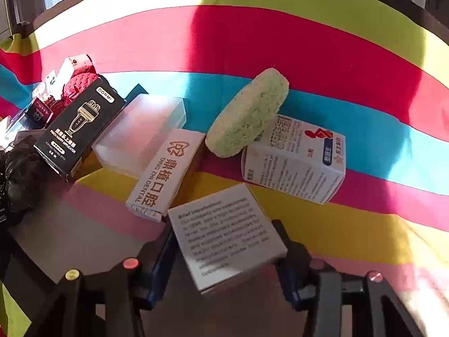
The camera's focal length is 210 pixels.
1. Before the grasp: does the white box at x=225, y=236 fit within a 1.2 in grip aperture?
(A) Yes (B) No
B
2. Give me the range from the camera to the striped cloth at x=192, y=33.
(A) 4 in (B) 8 in
B
3. The white box at x=225, y=236 is how far from the camera?
(A) 6 in (B) 2 in (C) 4 in (D) 11 in
C
